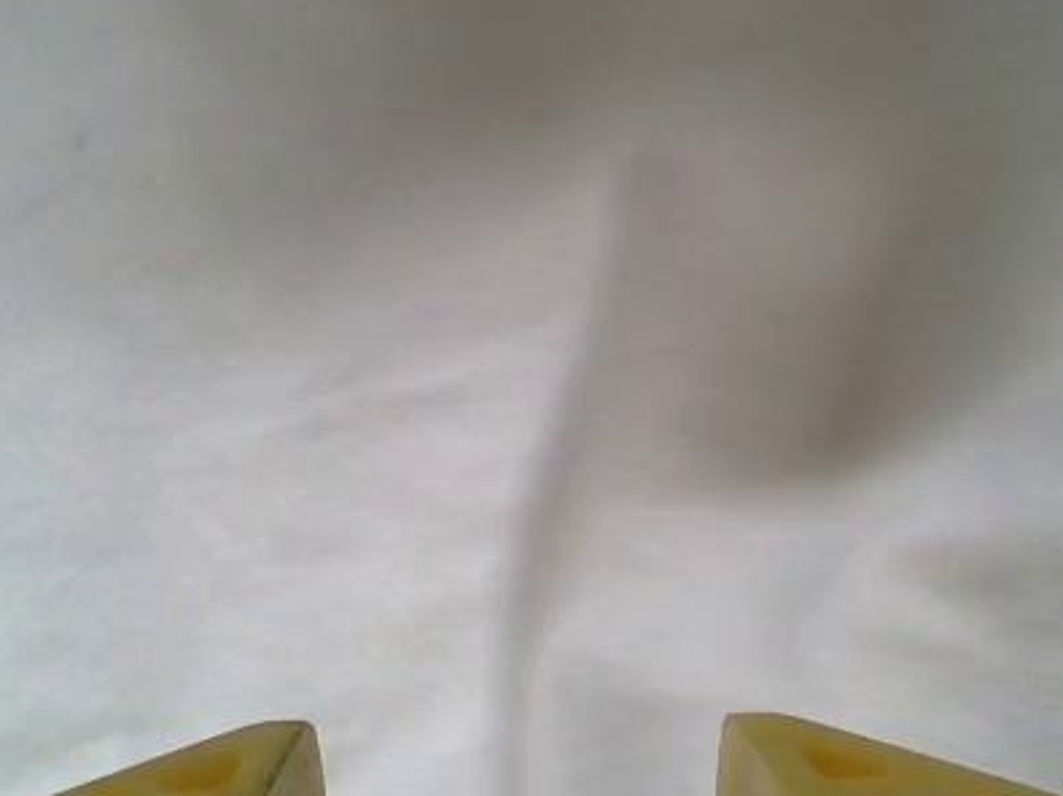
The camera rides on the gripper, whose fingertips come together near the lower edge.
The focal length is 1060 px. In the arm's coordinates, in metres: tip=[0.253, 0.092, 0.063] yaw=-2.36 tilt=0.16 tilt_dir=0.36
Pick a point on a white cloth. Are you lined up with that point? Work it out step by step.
White cloth: pixel (407, 232)
Going straight down, the gripper lands at: (569, 494)
Gap right in the picture ≈ -0.020 m
Gap up in the picture ≈ 0.035 m
Picture right, in the arm's axes = (cos(yaw), sin(yaw)) = (cos(-2.36), sin(-2.36)) = (-0.710, -0.704)
Picture up, in the arm's axes = (-sin(yaw), cos(yaw)) = (0.704, -0.710)
Move = gap right × picture right + gap up × picture up = -0.020 × (-0.710, -0.704) + 0.035 × (0.704, -0.710) = (0.039, -0.011) m
New position = tip + move = (0.253, 0.092) + (0.039, -0.011) = (0.292, 0.081) m
Length of the move = √(0.039² + (-0.011)²) = 0.041 m
Lined up (within 0.02 m)? 0.041 ≥ 0.02, so no
